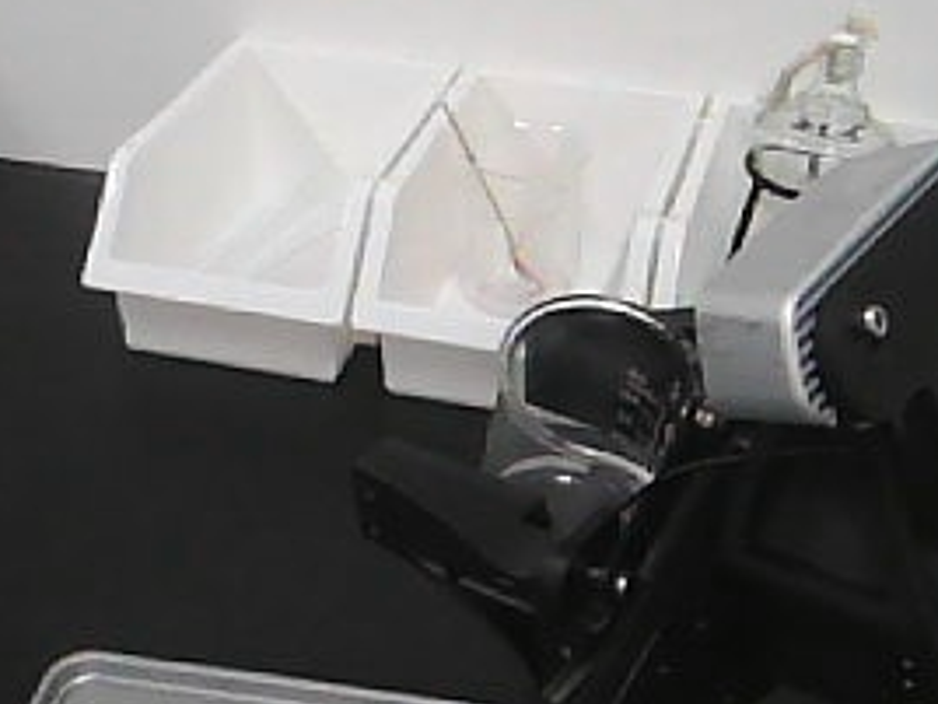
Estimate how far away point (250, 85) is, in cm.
112.5
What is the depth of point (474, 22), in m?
1.100
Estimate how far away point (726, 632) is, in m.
0.341
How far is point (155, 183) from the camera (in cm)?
99.8
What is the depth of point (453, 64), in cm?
110.6
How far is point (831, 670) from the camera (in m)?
0.333
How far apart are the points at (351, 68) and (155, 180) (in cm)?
18.2
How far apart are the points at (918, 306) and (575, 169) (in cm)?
76.5
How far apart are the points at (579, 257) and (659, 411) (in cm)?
66.9
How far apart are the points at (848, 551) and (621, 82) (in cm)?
76.4
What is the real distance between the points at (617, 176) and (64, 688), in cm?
49.3
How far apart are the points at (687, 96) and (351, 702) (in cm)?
46.4
